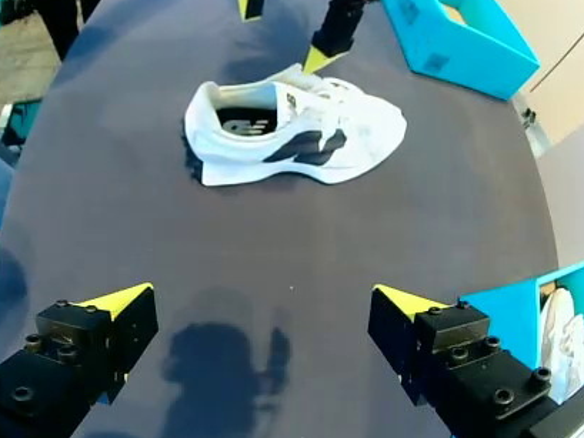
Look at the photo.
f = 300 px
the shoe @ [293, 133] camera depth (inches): 12
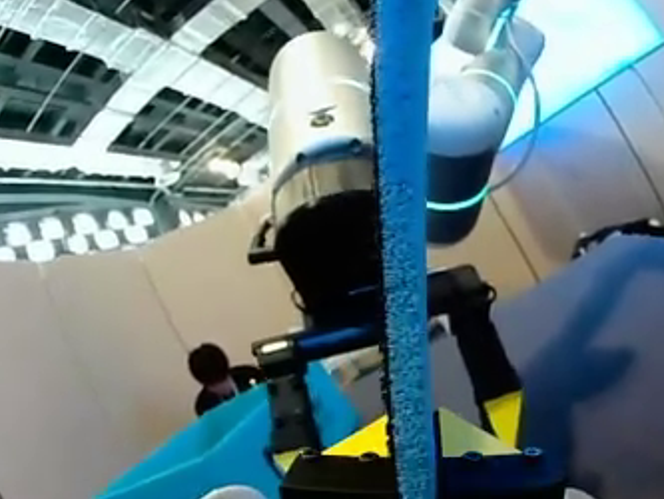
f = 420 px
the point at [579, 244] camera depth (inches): 61
